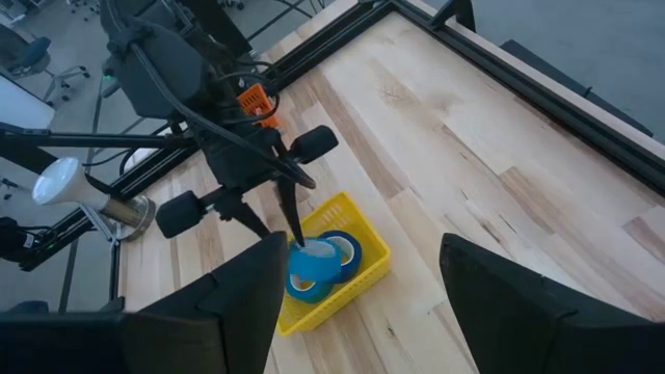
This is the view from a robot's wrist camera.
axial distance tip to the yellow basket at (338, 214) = 31 centimetres.
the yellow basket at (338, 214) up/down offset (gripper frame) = Down: 13 centimetres.
